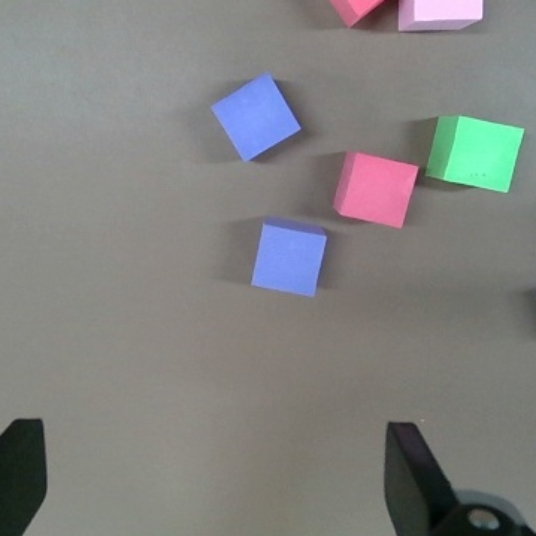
- Suppose another picture is butted against this photo's right edge. Is the green cube @ (474, 154) nearer that shared border than the opposite edge?
= yes
- Turn this photo 90° to the right: does the green cube @ (474, 154) end up below or above the light blue block @ (257, 118)?
= below
